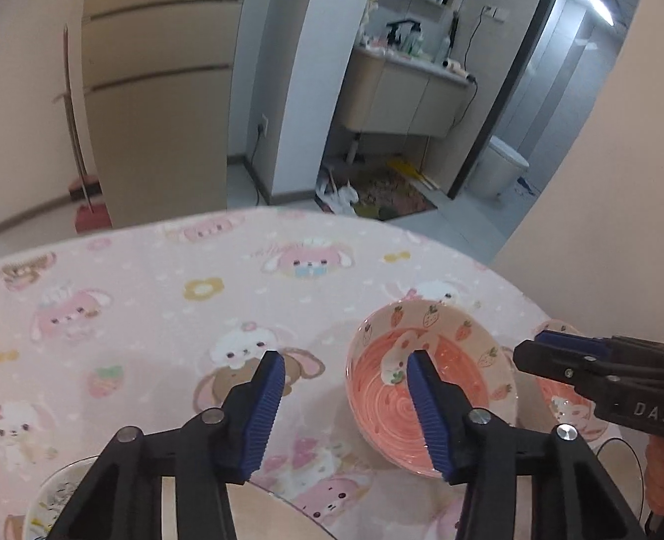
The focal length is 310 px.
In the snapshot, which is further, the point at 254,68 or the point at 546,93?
the point at 546,93

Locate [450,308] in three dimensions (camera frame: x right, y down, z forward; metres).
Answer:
(0.085, 0.027, 0.207)

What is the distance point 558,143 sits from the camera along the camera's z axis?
2.360 m

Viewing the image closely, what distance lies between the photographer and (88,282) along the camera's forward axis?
214 millimetres

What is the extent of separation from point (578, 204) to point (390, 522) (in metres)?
0.481

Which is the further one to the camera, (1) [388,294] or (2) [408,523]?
(1) [388,294]

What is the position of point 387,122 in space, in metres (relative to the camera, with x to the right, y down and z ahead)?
(0.276, -0.752, 1.415)

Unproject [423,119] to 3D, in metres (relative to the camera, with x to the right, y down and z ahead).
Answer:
(0.500, -0.837, 1.496)

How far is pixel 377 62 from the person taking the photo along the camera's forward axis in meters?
1.096

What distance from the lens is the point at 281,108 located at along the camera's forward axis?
1.138 meters

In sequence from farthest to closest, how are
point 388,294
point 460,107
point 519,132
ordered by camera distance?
point 519,132 > point 460,107 > point 388,294

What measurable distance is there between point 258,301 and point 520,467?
8.80 inches

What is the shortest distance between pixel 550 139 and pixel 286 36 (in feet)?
9.620

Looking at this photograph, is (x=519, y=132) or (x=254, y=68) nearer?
(x=254, y=68)

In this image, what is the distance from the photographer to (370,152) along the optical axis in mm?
2071

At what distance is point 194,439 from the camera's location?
0.212 ft

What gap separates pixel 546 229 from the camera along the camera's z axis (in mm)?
412

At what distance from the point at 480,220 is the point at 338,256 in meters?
1.944

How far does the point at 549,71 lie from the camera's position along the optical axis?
1940 millimetres

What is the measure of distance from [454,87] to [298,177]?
1.007 m

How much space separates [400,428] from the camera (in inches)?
7.54

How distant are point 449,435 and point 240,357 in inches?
6.93

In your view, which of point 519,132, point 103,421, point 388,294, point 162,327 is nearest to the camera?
point 103,421
